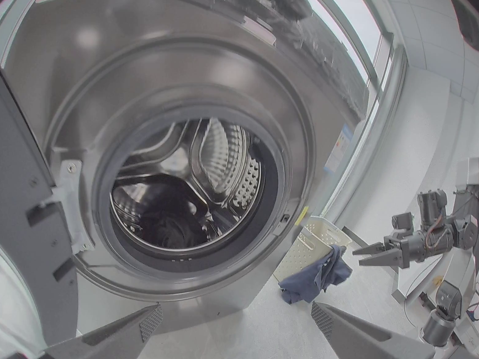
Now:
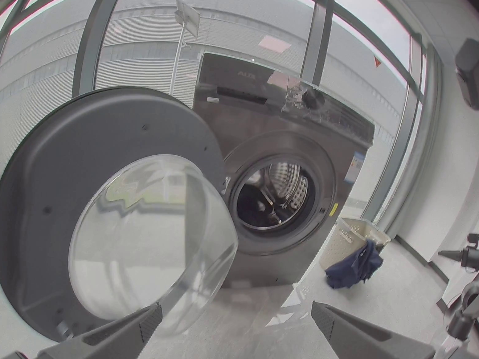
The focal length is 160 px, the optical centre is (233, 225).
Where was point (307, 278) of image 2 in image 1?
[259, 298]
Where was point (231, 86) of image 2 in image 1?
out of view
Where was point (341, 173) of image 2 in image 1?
[321, 156]
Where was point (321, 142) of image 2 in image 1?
[298, 89]
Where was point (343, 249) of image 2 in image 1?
[301, 257]
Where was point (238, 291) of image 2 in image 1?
[167, 337]
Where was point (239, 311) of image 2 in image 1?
out of view
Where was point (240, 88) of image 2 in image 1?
out of view
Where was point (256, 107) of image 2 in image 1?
out of view
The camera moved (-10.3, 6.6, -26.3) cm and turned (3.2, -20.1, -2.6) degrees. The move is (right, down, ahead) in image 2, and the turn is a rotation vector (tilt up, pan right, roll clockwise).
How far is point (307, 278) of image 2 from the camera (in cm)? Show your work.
Match in image 1: (259, 298)
Lens distortion: too large to triangulate
Depth ≈ 88.7 cm
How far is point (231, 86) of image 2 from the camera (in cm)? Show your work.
Match in image 1: out of view, so can't triangulate
Depth ≈ 29.0 cm
